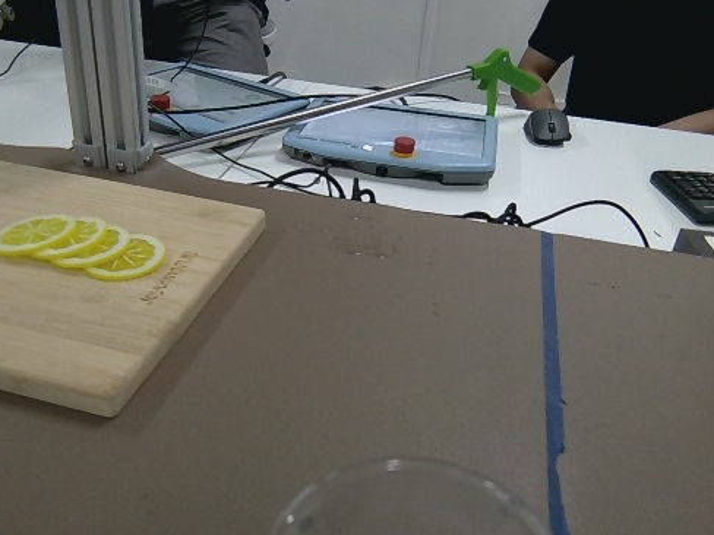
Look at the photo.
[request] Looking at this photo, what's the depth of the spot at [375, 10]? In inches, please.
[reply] 93.5 in
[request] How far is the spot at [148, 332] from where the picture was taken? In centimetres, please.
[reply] 40.5 cm
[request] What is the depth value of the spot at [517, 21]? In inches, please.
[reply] 91.0 in
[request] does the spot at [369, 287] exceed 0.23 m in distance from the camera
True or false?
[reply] True
